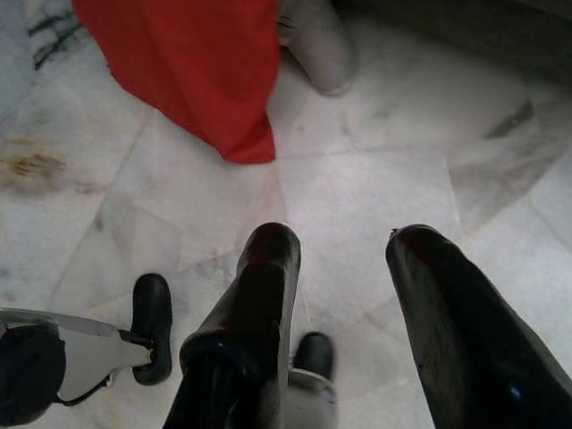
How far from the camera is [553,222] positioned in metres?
0.591

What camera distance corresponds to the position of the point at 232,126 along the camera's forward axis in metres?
0.564

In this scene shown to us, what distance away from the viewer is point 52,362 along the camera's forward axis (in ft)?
1.118

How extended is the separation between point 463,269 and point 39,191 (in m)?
0.828

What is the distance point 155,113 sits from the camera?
2.290 feet

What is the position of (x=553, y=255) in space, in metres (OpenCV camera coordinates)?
(0.442, 0.072, 0.584)

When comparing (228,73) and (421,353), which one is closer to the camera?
(421,353)

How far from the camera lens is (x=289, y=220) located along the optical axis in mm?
645

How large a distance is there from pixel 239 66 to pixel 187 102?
10.6 centimetres

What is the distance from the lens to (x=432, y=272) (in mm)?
77

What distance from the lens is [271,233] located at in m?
0.086

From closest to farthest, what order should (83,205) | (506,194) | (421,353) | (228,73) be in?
(421,353)
(228,73)
(506,194)
(83,205)

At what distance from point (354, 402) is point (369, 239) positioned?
272 mm

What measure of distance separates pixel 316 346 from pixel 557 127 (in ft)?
1.821

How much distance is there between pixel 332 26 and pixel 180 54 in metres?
0.266

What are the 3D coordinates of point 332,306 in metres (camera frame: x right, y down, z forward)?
(0.082, 0.163, 0.618)

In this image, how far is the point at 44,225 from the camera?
0.703 m

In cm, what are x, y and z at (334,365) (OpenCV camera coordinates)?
(8.4, 25.8, 59.8)

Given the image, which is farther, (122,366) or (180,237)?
(180,237)

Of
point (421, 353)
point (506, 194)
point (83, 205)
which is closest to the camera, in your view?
point (421, 353)

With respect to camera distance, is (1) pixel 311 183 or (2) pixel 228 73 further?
(1) pixel 311 183

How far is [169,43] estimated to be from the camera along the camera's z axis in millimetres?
433

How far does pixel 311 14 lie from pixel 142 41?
24.9 centimetres
